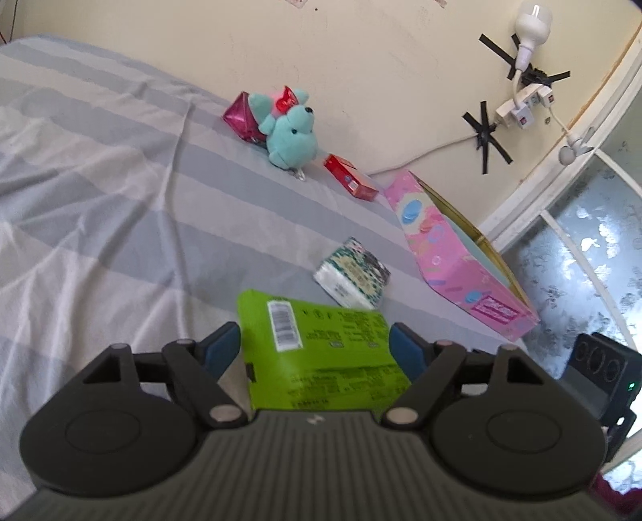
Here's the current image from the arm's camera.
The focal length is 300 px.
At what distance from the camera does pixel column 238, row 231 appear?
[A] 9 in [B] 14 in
A
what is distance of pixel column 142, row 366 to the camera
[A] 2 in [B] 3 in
B
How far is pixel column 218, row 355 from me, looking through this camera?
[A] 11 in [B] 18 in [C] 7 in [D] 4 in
D
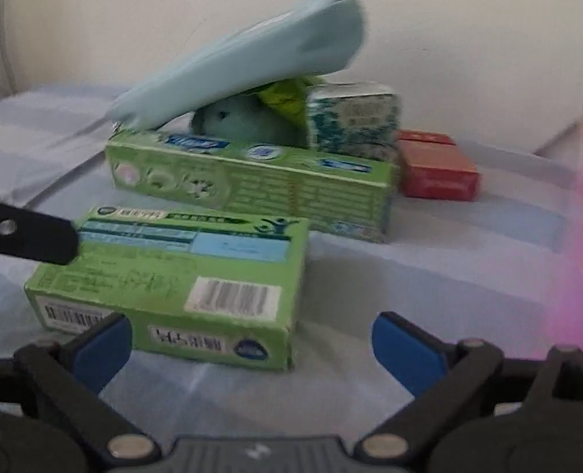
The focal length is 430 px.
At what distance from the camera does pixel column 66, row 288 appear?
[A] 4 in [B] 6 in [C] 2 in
B
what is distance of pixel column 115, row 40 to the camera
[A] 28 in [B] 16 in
B
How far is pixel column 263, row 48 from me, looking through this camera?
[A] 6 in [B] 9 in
B
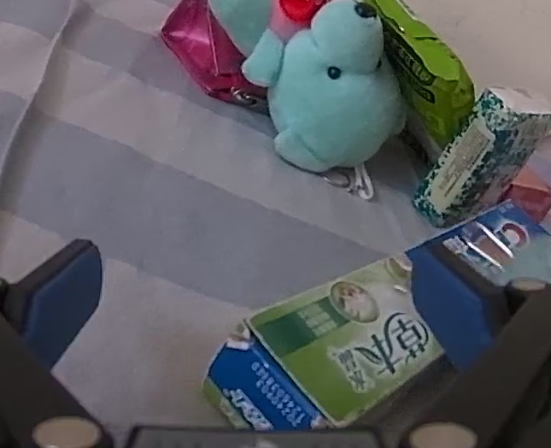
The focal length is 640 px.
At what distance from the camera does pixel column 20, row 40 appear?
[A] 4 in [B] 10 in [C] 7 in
B
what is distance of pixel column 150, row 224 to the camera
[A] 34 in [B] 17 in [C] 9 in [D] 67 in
C
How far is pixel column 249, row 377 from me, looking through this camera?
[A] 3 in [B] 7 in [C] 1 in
B
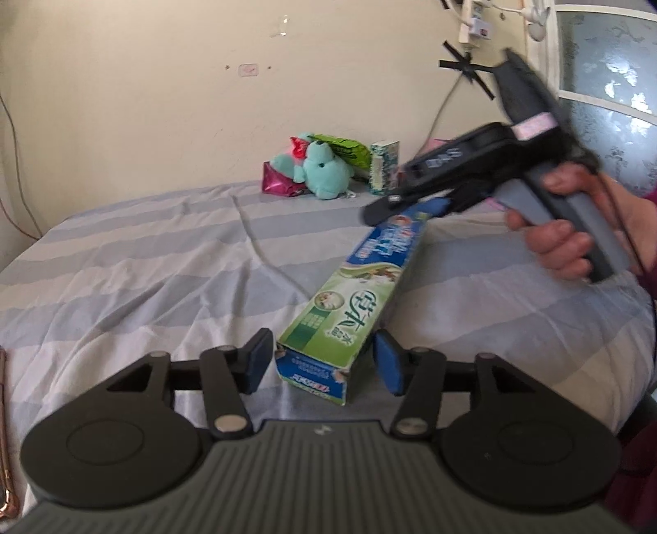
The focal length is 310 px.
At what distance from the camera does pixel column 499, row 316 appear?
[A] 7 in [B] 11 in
A
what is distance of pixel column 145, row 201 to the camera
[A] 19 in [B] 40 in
A
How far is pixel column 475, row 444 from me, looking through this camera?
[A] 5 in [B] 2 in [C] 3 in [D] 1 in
B
